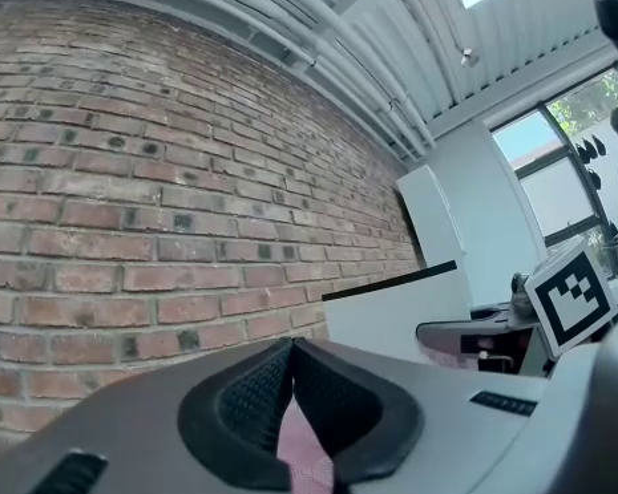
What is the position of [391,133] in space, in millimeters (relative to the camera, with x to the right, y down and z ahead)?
(831, -1112, 1763)

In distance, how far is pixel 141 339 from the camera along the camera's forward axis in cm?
25.6

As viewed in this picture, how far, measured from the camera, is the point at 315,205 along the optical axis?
2.352 ft

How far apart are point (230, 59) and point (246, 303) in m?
1.050

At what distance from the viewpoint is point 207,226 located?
16.06 inches

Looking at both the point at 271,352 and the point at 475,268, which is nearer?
the point at 271,352

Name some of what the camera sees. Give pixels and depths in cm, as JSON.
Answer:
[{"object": "notebook", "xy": [391, 314], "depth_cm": 23.7}]

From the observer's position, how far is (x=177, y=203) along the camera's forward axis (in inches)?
14.55

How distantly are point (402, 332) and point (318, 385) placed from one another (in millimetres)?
183

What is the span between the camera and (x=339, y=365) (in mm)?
80

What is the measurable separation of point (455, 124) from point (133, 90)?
305.7 centimetres

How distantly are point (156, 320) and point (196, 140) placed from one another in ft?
1.467

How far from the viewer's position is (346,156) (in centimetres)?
108.9

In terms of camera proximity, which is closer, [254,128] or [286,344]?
[286,344]

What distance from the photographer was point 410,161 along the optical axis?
2414 mm

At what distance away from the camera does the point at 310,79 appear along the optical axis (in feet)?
3.746

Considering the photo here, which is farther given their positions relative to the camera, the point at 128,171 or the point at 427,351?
the point at 128,171

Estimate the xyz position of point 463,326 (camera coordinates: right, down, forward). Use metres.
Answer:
(0.149, 0.076, 0.164)
